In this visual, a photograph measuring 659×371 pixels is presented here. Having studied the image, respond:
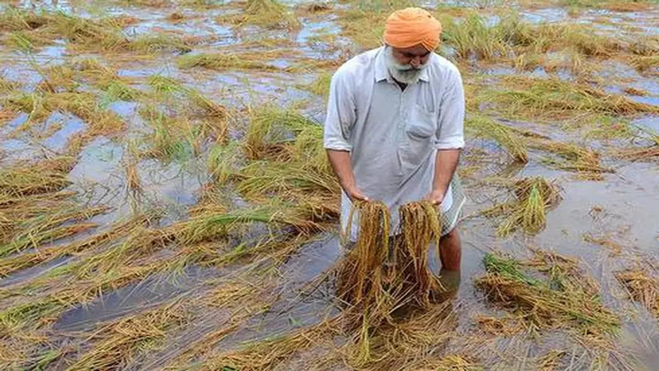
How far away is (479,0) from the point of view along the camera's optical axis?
11609 mm

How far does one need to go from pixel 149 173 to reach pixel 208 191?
2.14 feet

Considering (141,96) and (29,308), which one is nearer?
(29,308)

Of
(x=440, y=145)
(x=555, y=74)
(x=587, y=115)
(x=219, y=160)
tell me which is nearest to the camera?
(x=440, y=145)

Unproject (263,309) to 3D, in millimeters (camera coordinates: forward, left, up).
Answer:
(3328, 324, -613)

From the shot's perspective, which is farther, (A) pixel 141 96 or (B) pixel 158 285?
(A) pixel 141 96

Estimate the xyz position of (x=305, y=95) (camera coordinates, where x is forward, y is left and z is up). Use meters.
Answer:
(6.67, 0.24, 0.89)

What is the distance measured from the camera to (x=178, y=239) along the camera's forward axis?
12.8 ft

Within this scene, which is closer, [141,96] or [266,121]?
[266,121]

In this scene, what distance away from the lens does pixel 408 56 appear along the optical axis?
8.91ft

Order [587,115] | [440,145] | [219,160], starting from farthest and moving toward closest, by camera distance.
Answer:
[587,115] > [219,160] > [440,145]

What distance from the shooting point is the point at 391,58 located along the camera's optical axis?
9.08ft

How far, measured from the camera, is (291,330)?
3.18 meters

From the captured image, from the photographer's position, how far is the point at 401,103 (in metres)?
2.88

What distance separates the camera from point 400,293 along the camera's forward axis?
10.8ft

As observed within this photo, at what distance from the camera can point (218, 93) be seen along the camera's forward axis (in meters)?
6.80

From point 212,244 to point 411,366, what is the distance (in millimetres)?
1472

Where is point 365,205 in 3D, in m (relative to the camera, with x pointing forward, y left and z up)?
(2.95, -0.16, -0.09)

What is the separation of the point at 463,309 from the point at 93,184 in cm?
273

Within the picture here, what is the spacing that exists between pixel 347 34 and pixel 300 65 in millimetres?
1952

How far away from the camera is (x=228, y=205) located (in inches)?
172

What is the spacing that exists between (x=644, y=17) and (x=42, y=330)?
10153 mm

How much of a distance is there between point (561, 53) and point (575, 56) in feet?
1.43
